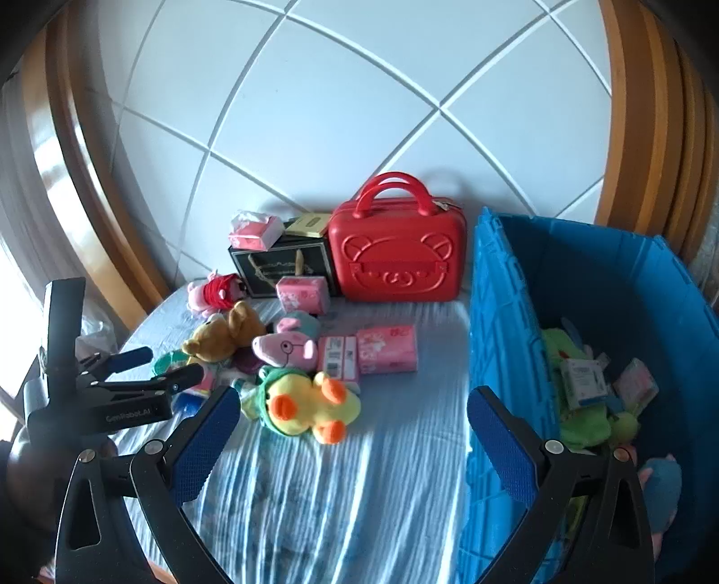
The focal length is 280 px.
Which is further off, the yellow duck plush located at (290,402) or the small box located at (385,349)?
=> The small box, it's more distant.
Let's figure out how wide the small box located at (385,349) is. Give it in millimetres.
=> Best guess: 114mm.
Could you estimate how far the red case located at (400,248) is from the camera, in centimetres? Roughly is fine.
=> 56cm from the camera.
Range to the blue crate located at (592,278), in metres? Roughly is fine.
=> It's about 0.38m away.
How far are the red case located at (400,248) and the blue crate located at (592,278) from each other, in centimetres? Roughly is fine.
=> Roughly 40cm.
